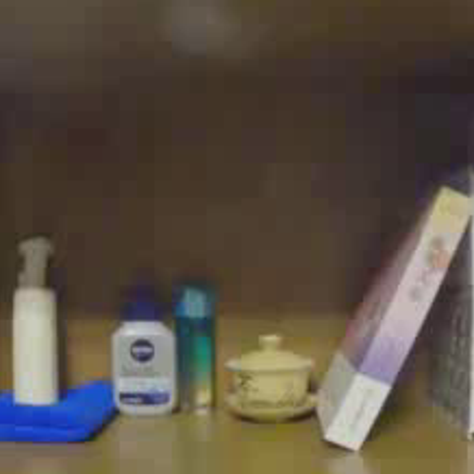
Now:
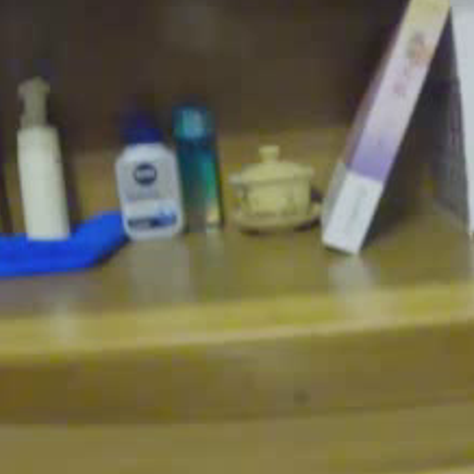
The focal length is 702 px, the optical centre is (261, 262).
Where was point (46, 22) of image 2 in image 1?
[56, 174]
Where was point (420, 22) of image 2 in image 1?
[441, 227]
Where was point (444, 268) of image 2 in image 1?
[443, 470]
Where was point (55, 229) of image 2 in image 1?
[44, 394]
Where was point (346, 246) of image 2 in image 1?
[348, 444]
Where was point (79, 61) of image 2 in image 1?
[85, 220]
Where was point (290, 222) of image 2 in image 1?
[285, 413]
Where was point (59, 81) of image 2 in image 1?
[63, 241]
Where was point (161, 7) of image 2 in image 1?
[174, 174]
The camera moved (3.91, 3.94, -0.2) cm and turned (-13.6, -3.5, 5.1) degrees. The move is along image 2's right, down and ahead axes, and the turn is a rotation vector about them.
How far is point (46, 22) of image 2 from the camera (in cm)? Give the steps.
Match in image 1: (56, 174)
Lens distortion: too large to triangulate
Depth ≈ 67.4 cm
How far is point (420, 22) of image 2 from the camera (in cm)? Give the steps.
Match in image 1: (441, 227)
Lens distortion: too large to triangulate
Depth ≈ 49.7 cm
